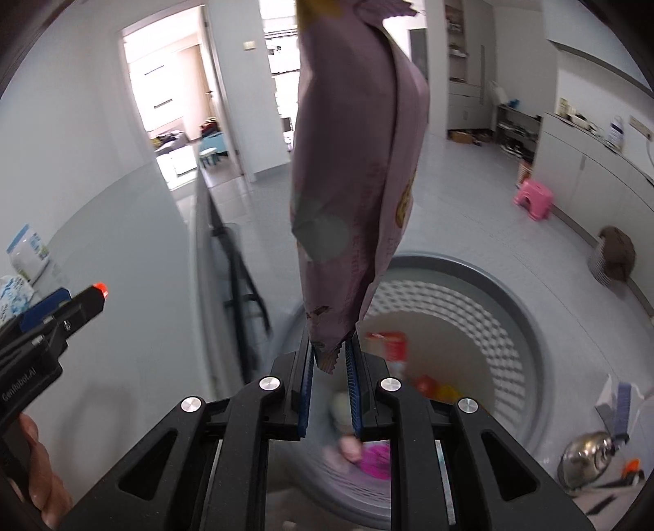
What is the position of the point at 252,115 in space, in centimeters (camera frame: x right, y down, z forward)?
(-65.7, -140.4, 176.9)

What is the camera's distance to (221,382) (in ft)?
0.64

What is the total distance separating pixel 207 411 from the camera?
0.211ft

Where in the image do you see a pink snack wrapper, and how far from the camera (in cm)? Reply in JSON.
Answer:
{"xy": [356, 172], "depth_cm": 4.8}

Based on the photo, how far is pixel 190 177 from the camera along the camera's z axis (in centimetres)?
48.1

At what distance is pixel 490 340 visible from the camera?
0.774 feet

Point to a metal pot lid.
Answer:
(589, 454)

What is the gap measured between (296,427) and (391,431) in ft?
0.09

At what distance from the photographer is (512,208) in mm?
1506

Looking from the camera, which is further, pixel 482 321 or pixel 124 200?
pixel 124 200

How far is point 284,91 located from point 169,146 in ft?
11.28

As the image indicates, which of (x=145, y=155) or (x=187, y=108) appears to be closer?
(x=145, y=155)

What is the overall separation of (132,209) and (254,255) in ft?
3.23

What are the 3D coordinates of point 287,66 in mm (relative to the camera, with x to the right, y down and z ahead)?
(-991, -5079, 4372)

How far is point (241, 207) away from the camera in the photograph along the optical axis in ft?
6.04

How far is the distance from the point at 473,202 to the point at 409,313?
171.5cm

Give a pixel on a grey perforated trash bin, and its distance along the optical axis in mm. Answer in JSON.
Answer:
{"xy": [507, 311], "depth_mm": 205}

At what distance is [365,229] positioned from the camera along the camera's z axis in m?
0.06

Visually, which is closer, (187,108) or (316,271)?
(316,271)

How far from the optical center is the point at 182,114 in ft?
13.18
